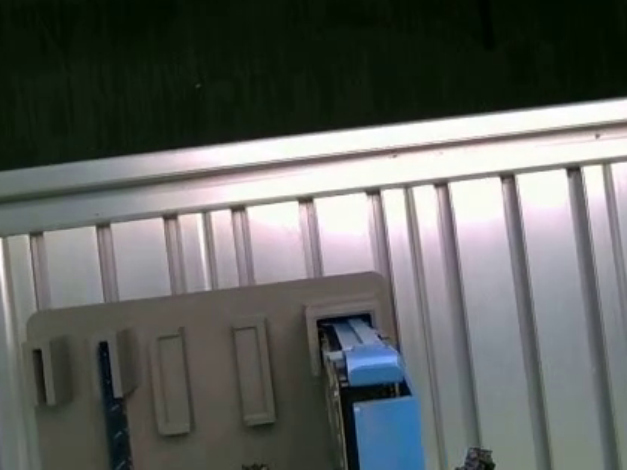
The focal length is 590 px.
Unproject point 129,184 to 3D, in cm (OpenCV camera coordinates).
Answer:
(-10.7, -2.9, 34.6)

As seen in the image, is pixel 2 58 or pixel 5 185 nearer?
pixel 5 185

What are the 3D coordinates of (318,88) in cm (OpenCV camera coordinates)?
(1.1, -28.5, 115.4)

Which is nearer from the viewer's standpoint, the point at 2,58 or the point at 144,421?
the point at 144,421

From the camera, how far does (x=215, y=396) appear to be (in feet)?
1.090

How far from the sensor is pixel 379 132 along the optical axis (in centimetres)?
34.5

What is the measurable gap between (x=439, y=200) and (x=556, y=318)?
0.097 m

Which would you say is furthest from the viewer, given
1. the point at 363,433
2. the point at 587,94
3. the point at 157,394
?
the point at 587,94

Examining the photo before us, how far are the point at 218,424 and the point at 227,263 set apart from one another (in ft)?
0.299

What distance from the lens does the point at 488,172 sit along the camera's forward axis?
0.345 meters

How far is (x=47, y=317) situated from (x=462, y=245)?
0.241 metres

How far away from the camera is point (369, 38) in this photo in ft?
3.805

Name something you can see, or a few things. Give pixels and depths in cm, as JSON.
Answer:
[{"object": "disk", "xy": [372, 388], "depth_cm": 18.7}, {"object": "grey holder", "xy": [199, 321], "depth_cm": 33.5}, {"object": "worktop", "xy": [596, 321], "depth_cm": 34.2}, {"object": "blue bracket", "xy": [387, 442], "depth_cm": 18.4}]

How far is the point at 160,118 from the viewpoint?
45.50 inches

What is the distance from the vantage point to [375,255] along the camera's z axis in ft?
1.130

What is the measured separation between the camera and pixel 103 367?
12.27 inches

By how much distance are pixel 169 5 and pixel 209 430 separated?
1033 millimetres

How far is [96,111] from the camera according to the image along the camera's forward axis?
115.8 centimetres
